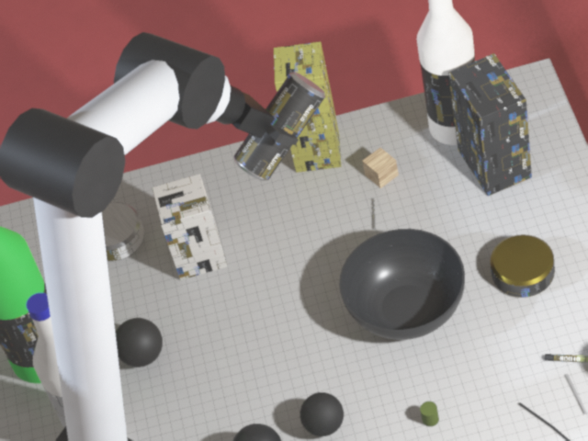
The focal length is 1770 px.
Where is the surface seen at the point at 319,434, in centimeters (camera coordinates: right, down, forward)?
(3.2, 27.2, 225.3)

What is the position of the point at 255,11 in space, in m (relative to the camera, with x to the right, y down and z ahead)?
(-0.078, -0.430, 3.639)

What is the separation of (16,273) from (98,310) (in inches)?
13.61

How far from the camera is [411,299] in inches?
93.93

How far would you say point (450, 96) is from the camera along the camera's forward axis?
2.459 meters

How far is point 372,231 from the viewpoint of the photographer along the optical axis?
246.9 cm

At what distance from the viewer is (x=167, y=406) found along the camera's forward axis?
2345mm

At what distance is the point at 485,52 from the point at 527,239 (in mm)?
1154

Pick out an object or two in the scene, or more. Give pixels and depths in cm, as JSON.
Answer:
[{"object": "ball", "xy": [322, 414], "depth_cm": 224.0}, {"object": "can", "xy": [121, 231], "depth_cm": 249.3}]

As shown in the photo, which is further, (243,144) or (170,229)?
(170,229)

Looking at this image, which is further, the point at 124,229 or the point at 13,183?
the point at 124,229

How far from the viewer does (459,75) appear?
239.5 centimetres

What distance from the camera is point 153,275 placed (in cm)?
248.1

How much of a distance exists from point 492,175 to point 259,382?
43.5 cm

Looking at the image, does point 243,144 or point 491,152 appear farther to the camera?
point 491,152

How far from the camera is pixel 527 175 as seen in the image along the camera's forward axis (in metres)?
2.477

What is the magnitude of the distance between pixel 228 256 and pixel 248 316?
10.9cm

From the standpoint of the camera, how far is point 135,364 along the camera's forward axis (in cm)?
235.6
